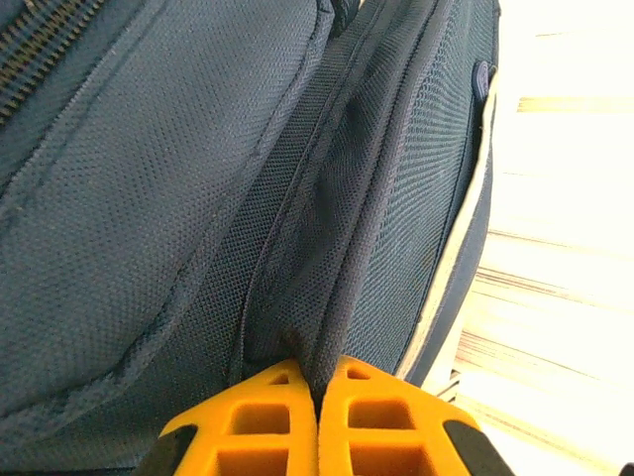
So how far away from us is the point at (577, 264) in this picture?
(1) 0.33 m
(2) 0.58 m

2

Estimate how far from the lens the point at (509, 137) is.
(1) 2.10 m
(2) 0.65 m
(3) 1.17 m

2

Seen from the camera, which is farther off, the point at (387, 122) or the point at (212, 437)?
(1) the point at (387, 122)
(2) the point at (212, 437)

1

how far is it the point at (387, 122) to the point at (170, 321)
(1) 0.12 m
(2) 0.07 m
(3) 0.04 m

2

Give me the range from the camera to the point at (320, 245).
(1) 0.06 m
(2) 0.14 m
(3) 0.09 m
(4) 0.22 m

3

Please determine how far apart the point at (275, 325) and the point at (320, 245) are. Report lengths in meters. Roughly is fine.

0.02 m

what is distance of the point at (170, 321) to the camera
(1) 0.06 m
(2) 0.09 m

2

